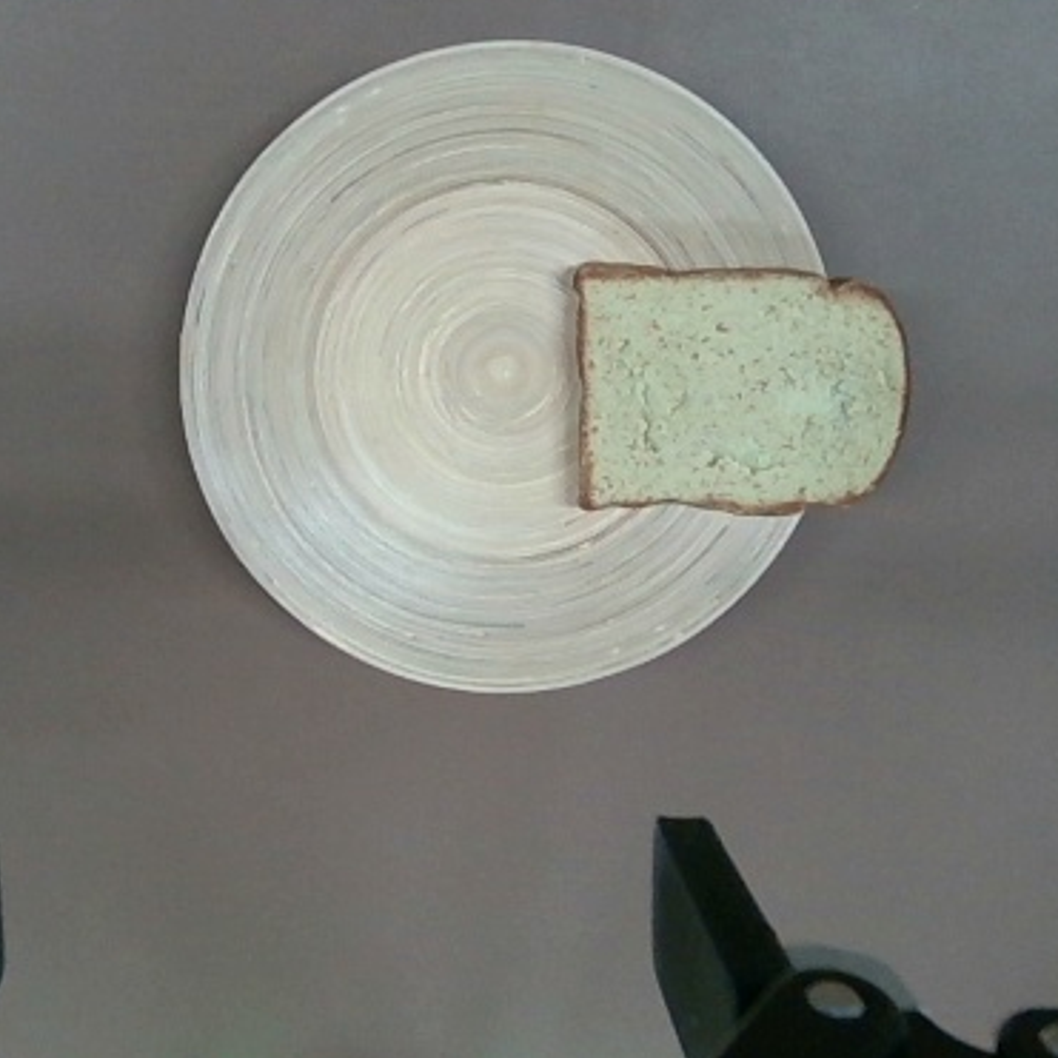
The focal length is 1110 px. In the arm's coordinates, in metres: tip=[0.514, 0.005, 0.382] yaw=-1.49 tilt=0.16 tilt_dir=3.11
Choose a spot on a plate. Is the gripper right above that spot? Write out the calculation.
Plate: at (377, 377)
Where the gripper would land: (394, 359)
Offset right in the picture ≈ -0.008 m
Offset up in the picture ≈ -0.009 m
Picture right, in the arm's axes = (cos(yaw), sin(yaw)) = (cos(-1.49), sin(-1.49)) = (0.081, -0.997)
Picture up, in the arm's axes = (-sin(yaw), cos(yaw)) = (0.997, 0.081)
Move = offset right × picture right + offset up × picture up = -0.008 × (0.081, -0.997) + (-0.009) × (0.997, 0.081) = (-0.010, 0.007) m
Target = tip + move = (0.514, 0.005) + (-0.010, 0.007) = (0.504, 0.012) m
Distance to move = √((-0.010)² + 0.007²) = 0.012 m
Lined up (within 0.02 m)? 0.012 < 0.02, so yes
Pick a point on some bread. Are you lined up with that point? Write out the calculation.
Bread: at (745, 392)
Where the gripper would land: (394, 359)
Offset right in the picture ≈ 0.157 m
Offset up in the picture ≈ -0.010 m
Picture right, in the arm's axes = (cos(yaw), sin(yaw)) = (cos(-1.49), sin(-1.49)) = (0.081, -0.997)
Picture up, in the arm's axes = (-sin(yaw), cos(yaw)) = (0.997, 0.081)
Move = offset right × picture right + offset up × picture up = 0.157 × (0.081, -0.997) + (-0.010) × (0.997, 0.081) = (0.003, -0.157) m
Target = tip + move = (0.514, 0.005) + (0.003, -0.157) = (0.517, -0.152) m
Distance to move = √(0.003² + (-0.157)²) = 0.157 m
Lined up (within 0.02 m)? 0.157 ≥ 0.02, so no
